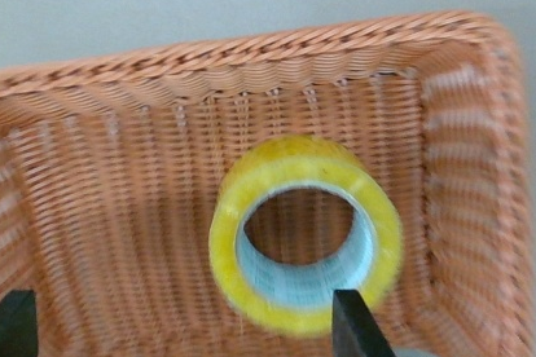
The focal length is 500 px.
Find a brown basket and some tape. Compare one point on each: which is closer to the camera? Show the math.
Brown basket: pixel (67, 177), depth ≈ 34.2 cm
Tape: pixel (284, 296), depth ≈ 31.0 cm
Comparison: 31.0 < 34.2
Closer: tape
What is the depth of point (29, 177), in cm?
34.3
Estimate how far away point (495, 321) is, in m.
0.301
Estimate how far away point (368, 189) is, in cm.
28.3
